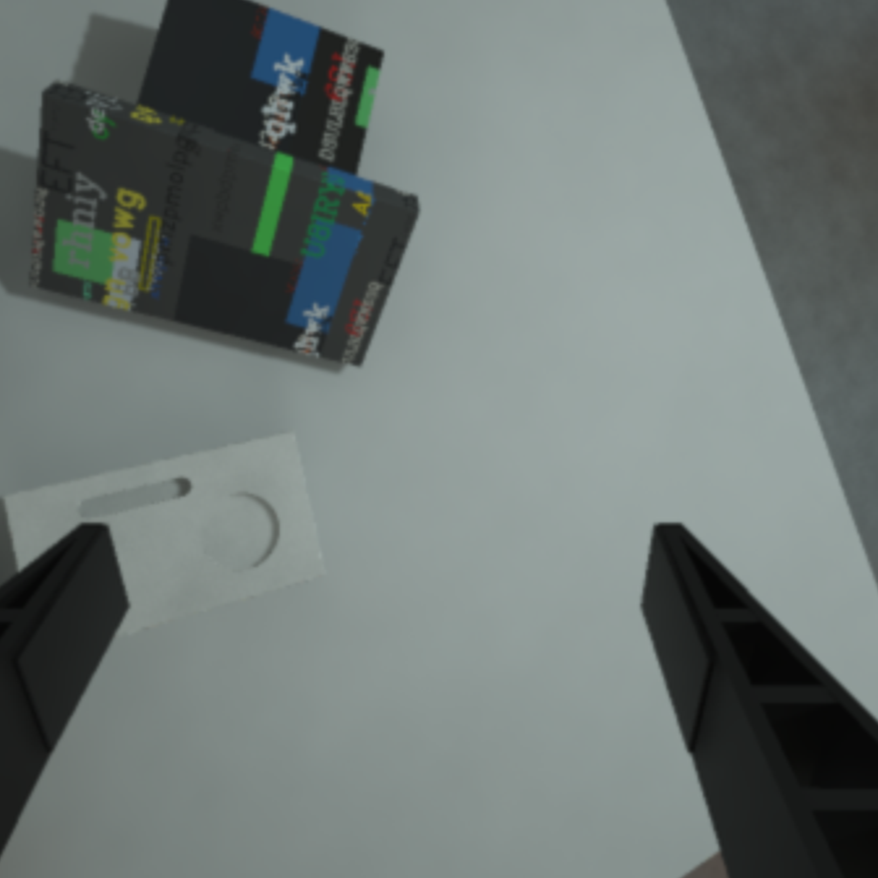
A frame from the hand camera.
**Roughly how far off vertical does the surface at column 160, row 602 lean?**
90 degrees

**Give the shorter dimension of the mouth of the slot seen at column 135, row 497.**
0.7 centimetres

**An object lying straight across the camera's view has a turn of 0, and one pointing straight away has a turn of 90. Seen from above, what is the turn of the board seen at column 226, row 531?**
14 degrees

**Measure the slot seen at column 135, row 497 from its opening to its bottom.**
0.5 centimetres

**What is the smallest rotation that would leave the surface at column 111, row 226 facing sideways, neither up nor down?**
45 degrees

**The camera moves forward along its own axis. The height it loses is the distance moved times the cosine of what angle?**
18 degrees

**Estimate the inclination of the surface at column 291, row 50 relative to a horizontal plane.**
0 degrees

